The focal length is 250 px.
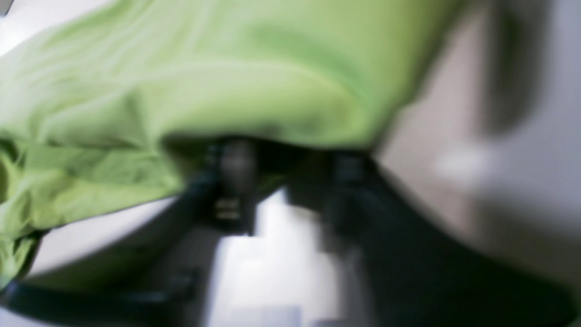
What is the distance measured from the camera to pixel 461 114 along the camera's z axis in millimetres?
104

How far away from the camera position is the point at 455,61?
0.353ft

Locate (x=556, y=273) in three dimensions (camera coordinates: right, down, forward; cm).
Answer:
(9.1, 3.8, 8.4)

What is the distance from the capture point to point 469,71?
106 millimetres

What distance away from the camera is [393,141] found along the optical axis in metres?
0.108

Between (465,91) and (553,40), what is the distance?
1.40 inches

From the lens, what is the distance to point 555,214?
3.41 inches

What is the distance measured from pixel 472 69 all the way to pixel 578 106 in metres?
0.038

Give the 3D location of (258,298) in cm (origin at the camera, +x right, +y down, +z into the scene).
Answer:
(-1.6, 6.6, 12.1)

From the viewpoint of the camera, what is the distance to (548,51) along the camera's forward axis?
9.6 cm

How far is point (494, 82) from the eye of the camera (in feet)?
0.334

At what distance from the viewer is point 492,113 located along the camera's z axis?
100 mm

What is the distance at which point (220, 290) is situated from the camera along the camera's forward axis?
12.9 centimetres

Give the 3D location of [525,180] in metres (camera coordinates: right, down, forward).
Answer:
(0.087, 0.006, 0.092)

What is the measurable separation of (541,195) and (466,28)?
0.075 m

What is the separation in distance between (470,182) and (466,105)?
0.107ft

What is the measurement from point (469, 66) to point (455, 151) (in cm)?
3.8

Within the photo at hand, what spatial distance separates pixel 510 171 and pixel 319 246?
82 millimetres
